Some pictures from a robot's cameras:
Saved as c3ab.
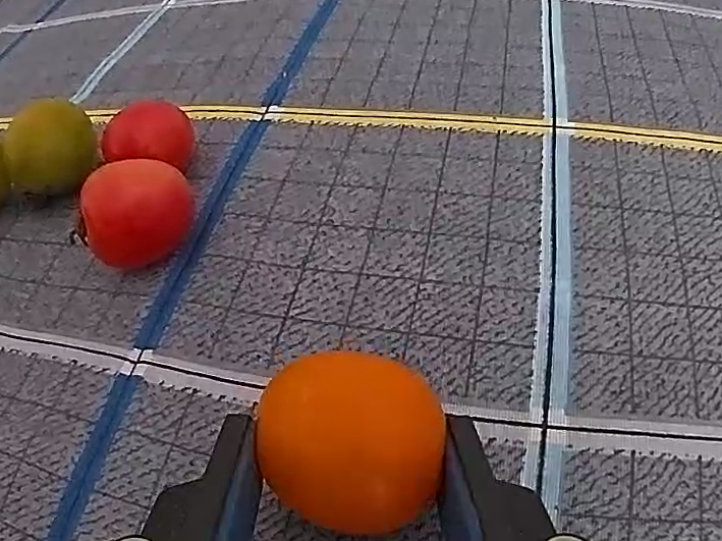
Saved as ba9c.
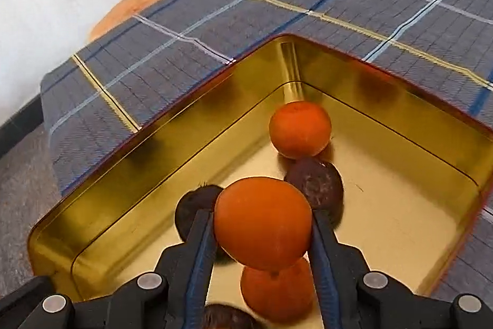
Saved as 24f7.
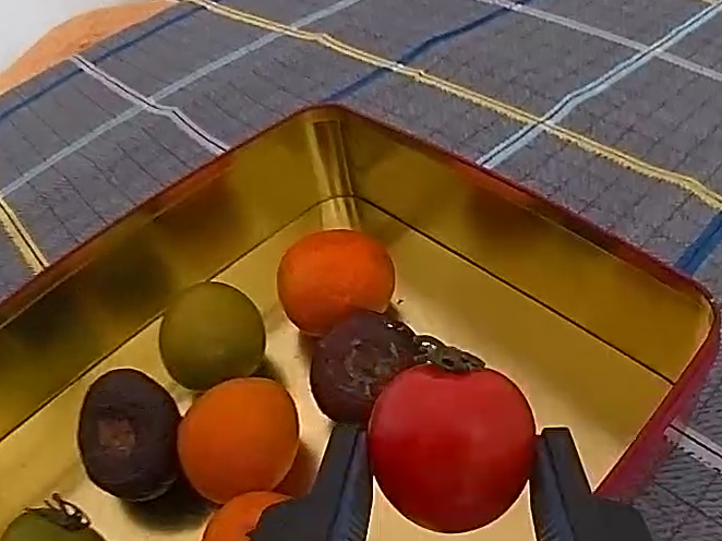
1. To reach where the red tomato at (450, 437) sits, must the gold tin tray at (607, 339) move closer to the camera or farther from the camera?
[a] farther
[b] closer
[b] closer
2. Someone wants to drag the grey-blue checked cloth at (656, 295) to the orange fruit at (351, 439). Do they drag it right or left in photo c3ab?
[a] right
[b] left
[b] left
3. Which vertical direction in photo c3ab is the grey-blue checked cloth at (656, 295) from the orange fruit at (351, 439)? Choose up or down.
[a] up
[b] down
[a] up
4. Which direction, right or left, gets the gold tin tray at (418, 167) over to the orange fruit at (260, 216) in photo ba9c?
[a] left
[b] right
[a] left
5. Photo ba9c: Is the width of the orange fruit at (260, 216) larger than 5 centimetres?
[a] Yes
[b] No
[b] No
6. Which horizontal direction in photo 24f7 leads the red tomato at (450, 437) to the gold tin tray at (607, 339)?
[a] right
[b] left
[a] right
